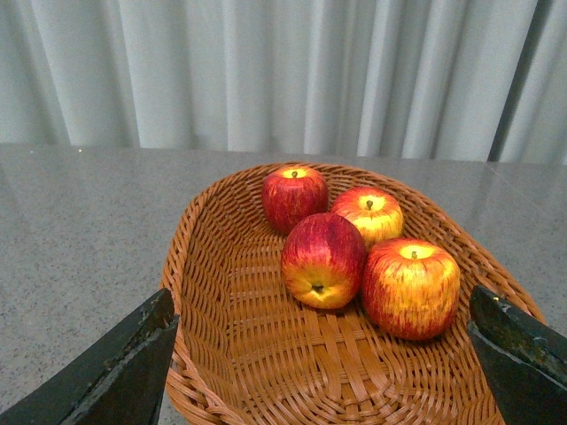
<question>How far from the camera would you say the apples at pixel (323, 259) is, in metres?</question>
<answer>0.26 metres</answer>
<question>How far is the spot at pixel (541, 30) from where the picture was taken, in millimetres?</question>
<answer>549 millimetres</answer>
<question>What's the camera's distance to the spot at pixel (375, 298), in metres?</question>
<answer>0.25 metres</answer>
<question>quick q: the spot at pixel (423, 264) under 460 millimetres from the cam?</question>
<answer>Yes</answer>
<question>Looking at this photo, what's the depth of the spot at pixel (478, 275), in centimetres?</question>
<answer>26 centimetres</answer>
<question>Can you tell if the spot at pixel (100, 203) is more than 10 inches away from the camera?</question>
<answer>Yes</answer>
